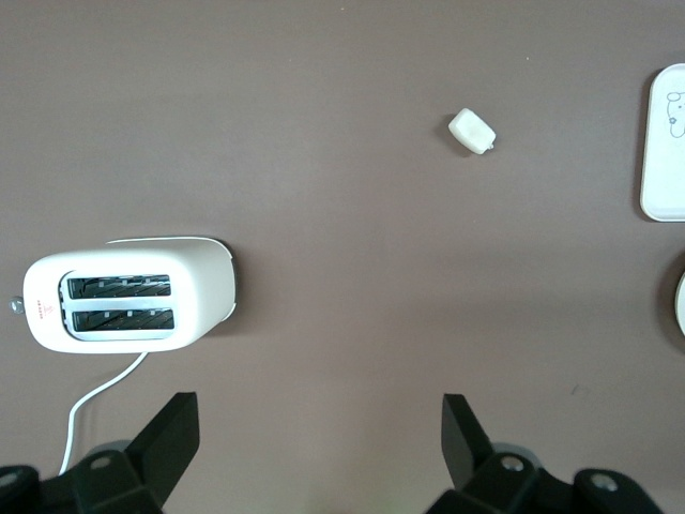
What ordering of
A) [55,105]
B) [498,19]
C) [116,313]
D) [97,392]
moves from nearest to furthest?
1. [116,313]
2. [498,19]
3. [55,105]
4. [97,392]

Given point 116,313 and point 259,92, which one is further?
point 259,92

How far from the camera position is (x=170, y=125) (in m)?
0.626

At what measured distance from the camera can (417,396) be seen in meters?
0.671

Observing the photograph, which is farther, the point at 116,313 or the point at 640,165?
the point at 640,165

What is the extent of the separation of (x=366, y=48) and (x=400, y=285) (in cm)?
35.4

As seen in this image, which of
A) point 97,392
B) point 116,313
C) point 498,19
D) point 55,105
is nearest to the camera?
point 116,313

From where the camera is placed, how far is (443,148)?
0.617m

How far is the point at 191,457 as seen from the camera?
0.147 m

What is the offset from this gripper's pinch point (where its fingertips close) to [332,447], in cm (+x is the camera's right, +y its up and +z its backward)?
(-1.2, -24.7, -52.4)

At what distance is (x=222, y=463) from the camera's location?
0.700 meters

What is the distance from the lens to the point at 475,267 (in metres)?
0.639

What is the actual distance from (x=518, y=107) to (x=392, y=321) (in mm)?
371

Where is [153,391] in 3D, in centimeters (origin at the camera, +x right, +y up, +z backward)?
(-32.0, -21.6, -68.6)

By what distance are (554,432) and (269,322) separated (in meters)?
0.497

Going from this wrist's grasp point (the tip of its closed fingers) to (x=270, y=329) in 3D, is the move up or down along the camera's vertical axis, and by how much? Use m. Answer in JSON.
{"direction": "down", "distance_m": 0.046}

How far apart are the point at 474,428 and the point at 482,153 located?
539 mm

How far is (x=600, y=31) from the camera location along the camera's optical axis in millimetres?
586

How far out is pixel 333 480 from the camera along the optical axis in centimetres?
69.7

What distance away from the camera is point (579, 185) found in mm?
617

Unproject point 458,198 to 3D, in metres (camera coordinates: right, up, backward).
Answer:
(0.170, 0.095, -0.626)

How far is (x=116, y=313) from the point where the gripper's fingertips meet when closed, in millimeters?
477

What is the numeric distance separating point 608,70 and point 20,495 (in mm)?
750

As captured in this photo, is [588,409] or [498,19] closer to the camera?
[498,19]

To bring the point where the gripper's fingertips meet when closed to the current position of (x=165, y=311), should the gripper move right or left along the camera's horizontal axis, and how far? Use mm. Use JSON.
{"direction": "left", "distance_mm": 220}

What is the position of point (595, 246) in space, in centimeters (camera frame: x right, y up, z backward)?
(38.1, 2.3, -62.8)

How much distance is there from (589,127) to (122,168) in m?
0.706
